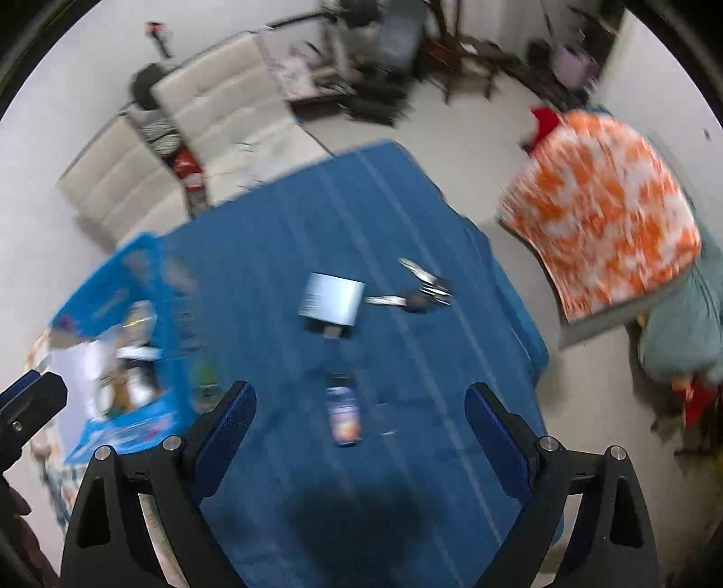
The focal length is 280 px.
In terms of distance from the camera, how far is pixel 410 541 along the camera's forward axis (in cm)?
24.4

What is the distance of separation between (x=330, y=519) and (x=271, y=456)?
106 mm

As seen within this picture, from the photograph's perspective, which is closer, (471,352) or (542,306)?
(471,352)

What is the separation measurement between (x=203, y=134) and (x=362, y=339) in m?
0.966

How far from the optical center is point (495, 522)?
9.58 inches

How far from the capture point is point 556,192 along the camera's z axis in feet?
1.613

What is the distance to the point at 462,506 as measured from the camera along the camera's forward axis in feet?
0.840

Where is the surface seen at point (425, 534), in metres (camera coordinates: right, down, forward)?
(0.081, 0.278, 0.246)

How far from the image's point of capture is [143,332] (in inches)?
10.90

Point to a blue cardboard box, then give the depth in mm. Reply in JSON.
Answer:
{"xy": [176, 294], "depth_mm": 275}

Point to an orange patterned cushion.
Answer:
[606, 199]

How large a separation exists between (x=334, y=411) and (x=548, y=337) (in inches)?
22.83

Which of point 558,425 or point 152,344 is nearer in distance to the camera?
point 152,344

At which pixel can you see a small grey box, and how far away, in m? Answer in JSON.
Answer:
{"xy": [333, 300], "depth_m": 0.307}

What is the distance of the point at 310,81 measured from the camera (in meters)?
1.428

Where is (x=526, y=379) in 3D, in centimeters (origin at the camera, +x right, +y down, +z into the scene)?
(20.8, 9.1, 29.4)

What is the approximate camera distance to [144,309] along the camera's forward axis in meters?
0.286

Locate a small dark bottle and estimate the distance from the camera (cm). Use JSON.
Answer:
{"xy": [344, 419], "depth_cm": 29.2}

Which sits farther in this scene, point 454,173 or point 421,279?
point 454,173

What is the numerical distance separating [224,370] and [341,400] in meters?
0.154

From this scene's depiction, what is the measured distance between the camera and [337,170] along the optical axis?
388mm
